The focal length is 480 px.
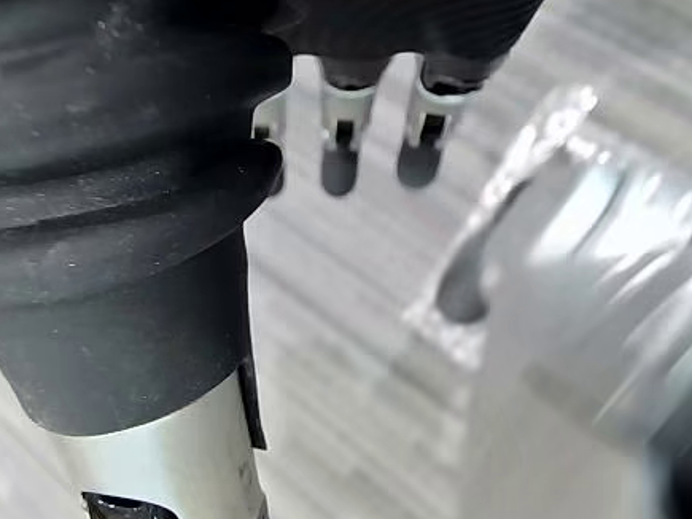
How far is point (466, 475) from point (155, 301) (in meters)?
0.587

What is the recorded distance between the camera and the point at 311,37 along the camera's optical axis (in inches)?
4.08

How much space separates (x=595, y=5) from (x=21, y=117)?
2.060ft

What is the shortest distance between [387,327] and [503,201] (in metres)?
0.190

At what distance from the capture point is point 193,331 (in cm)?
7.3

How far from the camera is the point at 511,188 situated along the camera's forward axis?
55.6 cm

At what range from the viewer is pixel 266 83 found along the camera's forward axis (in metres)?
0.067

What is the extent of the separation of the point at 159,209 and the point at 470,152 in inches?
21.07

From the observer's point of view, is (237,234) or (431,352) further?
(431,352)

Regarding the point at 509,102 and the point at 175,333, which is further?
the point at 509,102

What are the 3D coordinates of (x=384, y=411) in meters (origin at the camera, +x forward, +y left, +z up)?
(0.583, -0.043, -0.178)

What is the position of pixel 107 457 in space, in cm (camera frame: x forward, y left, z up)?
(8.1, 4.2, -3.5)

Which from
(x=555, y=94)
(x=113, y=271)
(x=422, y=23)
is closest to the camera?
(x=113, y=271)

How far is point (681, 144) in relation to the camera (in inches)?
21.22

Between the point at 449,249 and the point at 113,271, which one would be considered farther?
the point at 449,249

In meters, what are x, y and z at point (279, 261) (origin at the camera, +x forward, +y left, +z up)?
(0.584, 0.082, -0.003)

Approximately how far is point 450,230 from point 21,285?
0.534 meters

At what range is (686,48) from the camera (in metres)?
0.536

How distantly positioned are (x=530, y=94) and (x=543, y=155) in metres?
0.067

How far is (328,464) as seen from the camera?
59.4 cm

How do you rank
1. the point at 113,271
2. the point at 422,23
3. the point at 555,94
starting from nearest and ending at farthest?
the point at 113,271 → the point at 422,23 → the point at 555,94

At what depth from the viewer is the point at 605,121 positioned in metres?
0.544

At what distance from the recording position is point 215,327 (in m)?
0.077
